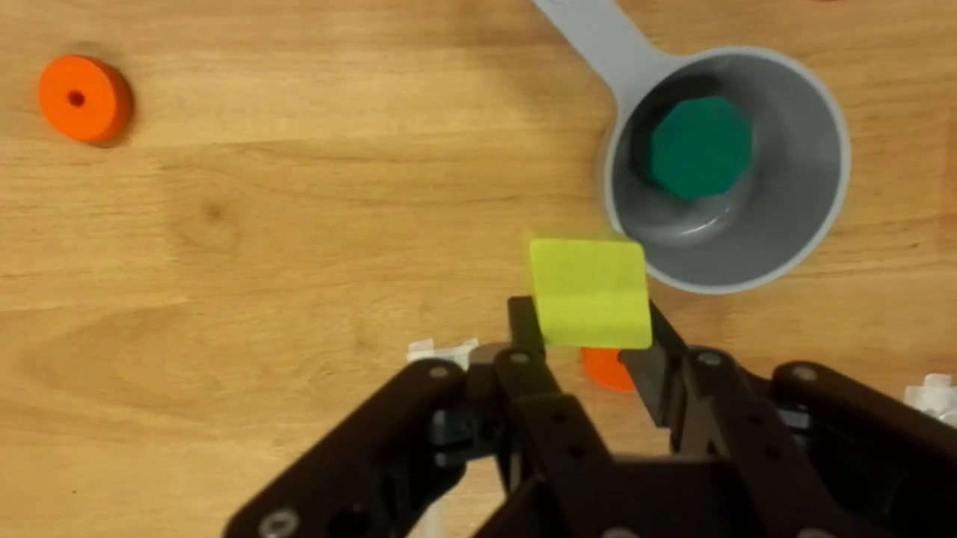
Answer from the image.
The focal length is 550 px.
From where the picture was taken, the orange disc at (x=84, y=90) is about 242mm away.
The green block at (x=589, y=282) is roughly 30mm across.
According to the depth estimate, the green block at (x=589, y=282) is 145mm from the camera.
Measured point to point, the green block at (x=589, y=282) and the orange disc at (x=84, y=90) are 240mm apart.
